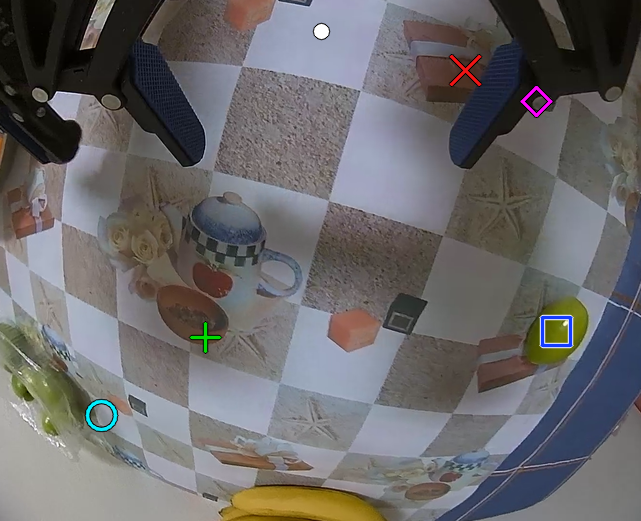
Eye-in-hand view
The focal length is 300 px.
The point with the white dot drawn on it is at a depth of 12.5 cm.
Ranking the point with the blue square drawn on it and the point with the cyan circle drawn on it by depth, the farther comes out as the point with the cyan circle drawn on it.
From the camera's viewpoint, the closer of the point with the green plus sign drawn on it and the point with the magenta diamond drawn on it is the point with the magenta diamond drawn on it.
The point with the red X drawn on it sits 12.5 cm from the camera.
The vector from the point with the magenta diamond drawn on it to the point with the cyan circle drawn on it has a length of 42.0 cm.
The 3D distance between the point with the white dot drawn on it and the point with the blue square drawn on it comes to 23.1 cm.
